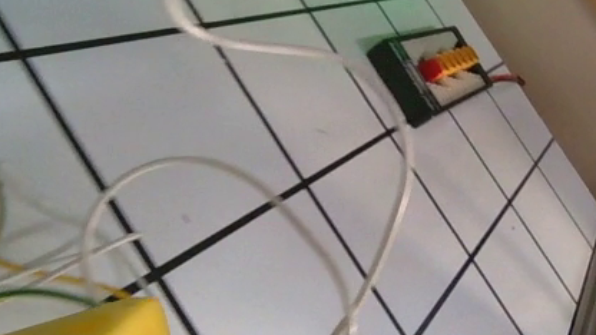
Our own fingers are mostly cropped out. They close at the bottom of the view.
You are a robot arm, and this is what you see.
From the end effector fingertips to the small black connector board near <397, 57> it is 325 millimetres.
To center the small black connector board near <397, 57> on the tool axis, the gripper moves 14 millimetres to the right and 68 millimetres down.
